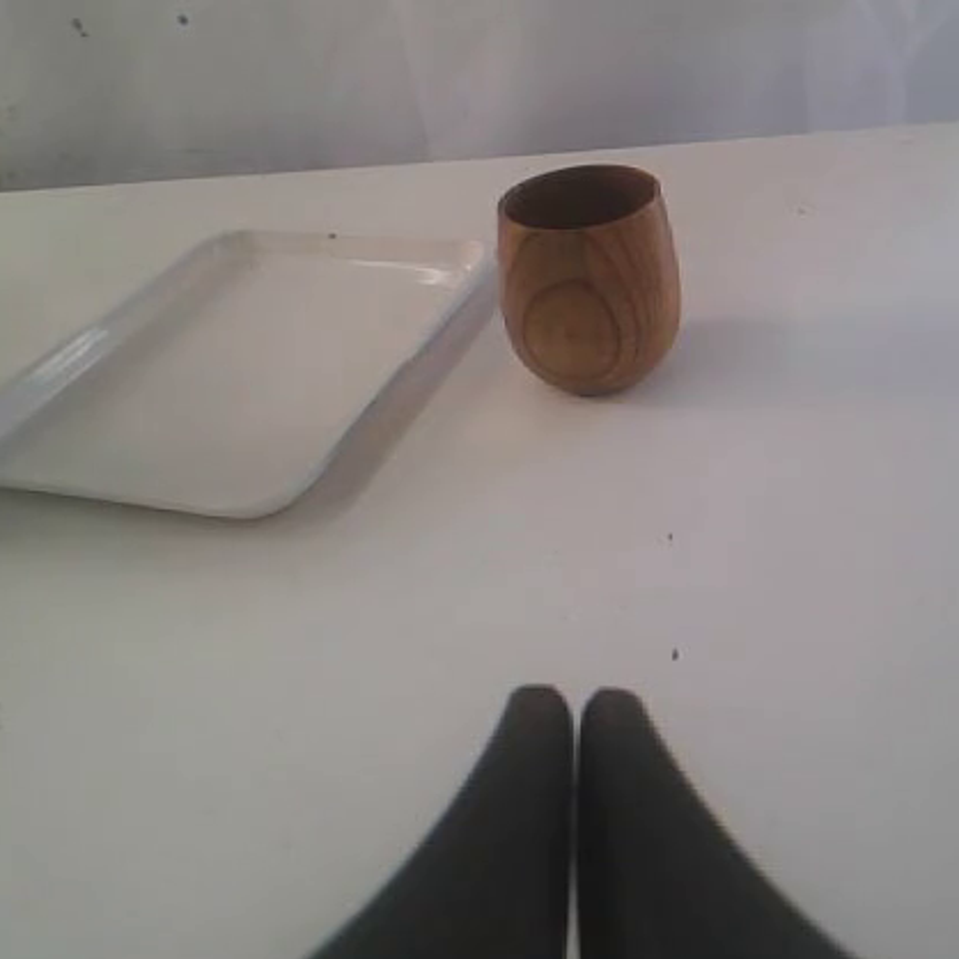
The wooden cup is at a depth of 44.3 centimetres.
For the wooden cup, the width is 7.4 centimetres.
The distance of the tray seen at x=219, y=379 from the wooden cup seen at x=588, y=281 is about 20.0 centimetres.
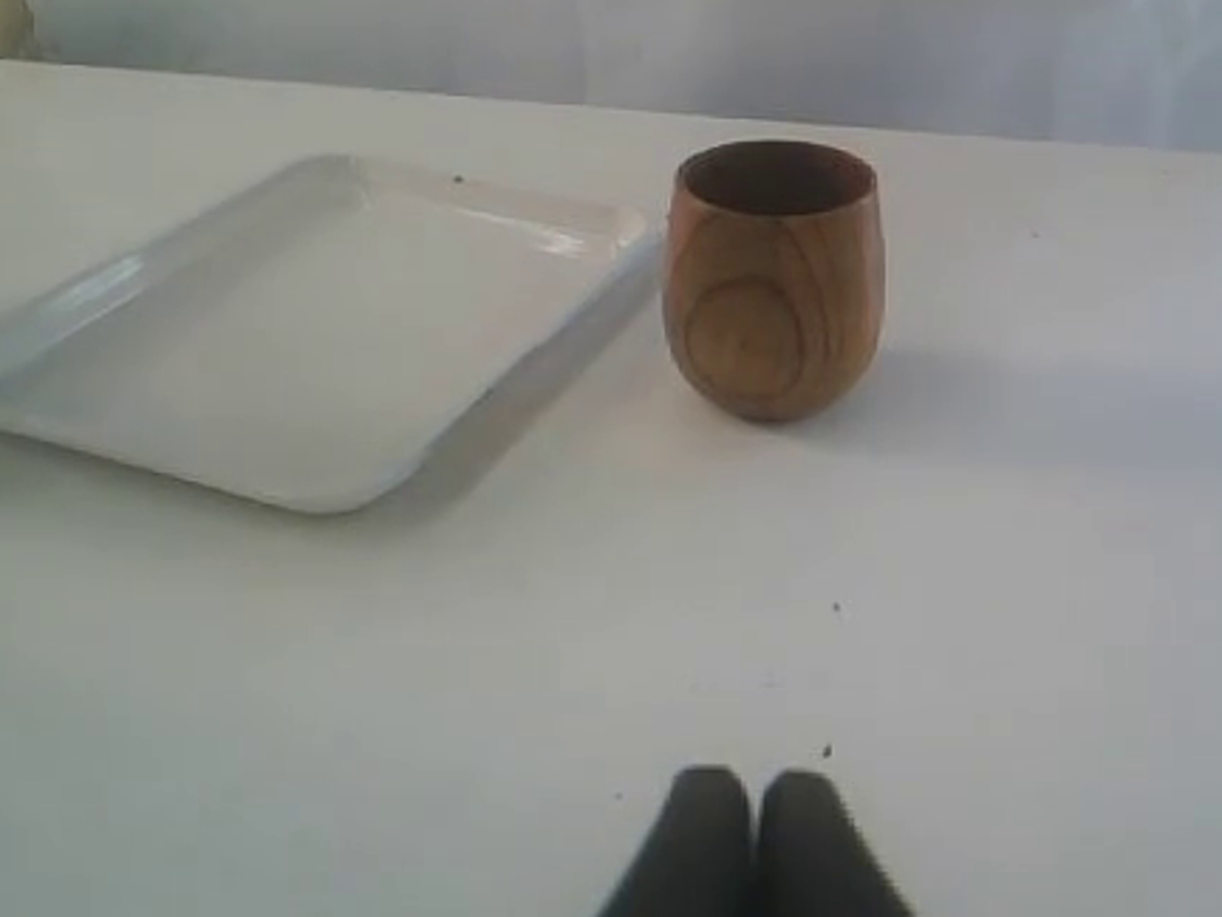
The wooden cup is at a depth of 44.3 centimetres.
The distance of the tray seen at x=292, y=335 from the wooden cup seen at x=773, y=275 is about 20.0 centimetres.
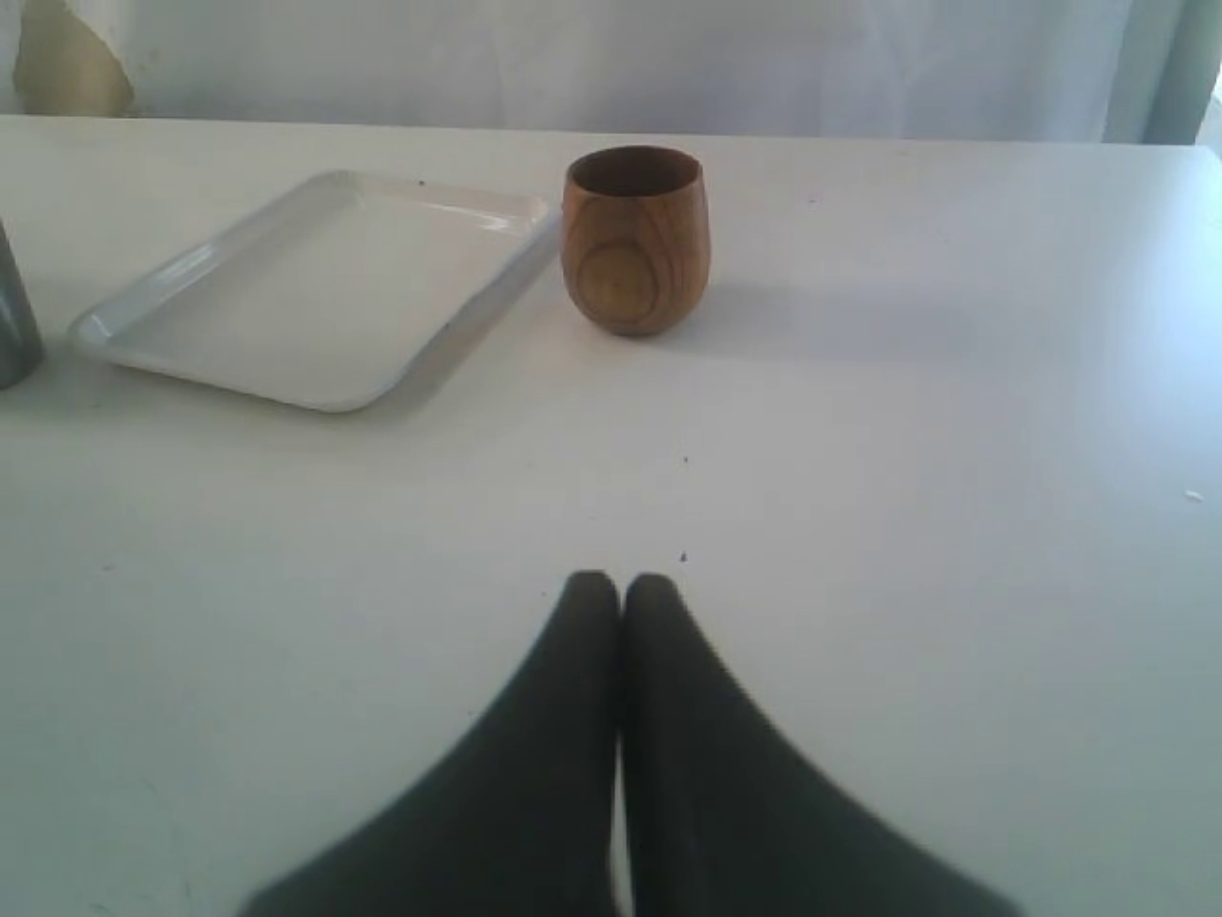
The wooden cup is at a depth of 44.3 centimetres.
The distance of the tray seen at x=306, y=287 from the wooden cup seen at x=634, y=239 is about 21.0 centimetres.
